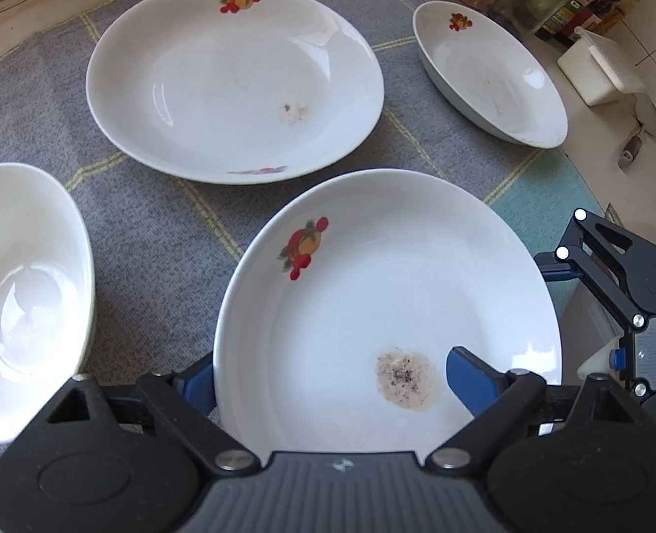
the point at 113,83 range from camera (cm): 17
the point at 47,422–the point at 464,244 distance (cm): 18
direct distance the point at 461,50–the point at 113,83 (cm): 31
